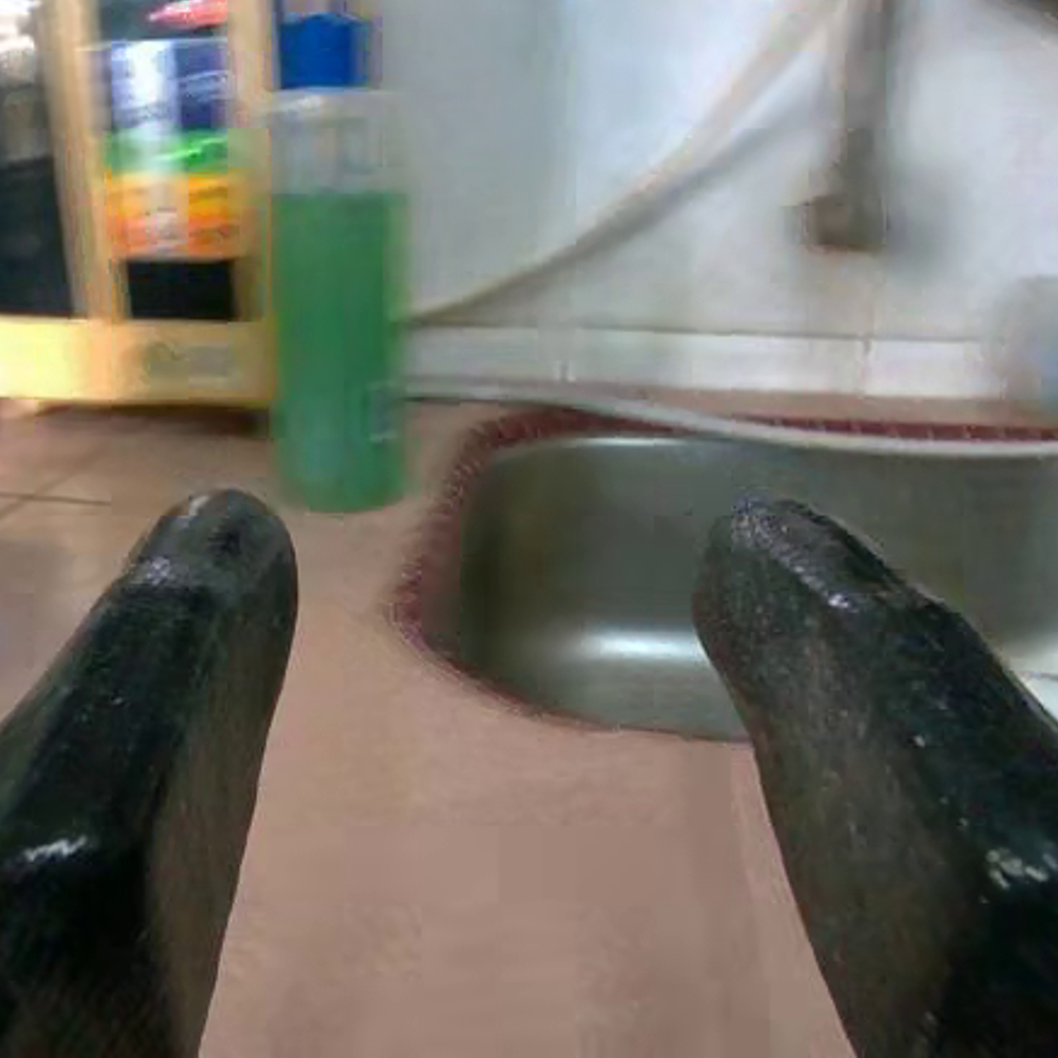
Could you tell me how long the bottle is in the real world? Best guess, 19.5 cm.
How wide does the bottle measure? Just about 5.1 cm.
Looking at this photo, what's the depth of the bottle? Around 37.8 cm.
